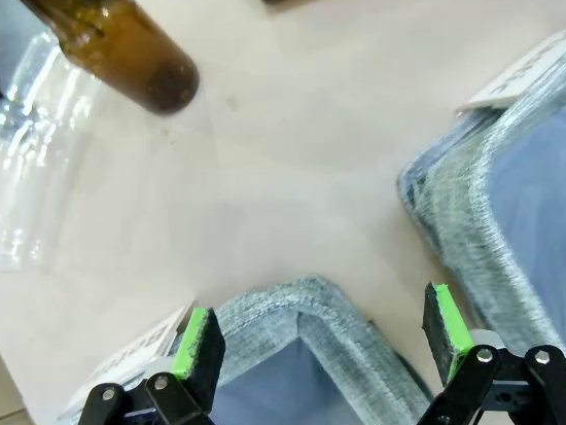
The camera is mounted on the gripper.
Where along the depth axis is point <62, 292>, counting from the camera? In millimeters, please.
I'd say 294 mm.
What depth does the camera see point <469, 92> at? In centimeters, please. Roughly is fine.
24 cm or so.
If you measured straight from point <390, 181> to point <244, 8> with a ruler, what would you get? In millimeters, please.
Best guess: 187 mm.
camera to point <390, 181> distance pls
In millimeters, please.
246 mm or so.
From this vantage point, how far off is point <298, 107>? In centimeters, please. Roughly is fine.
It's roughly 26 cm from the lens.
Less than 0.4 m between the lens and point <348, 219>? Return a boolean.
true
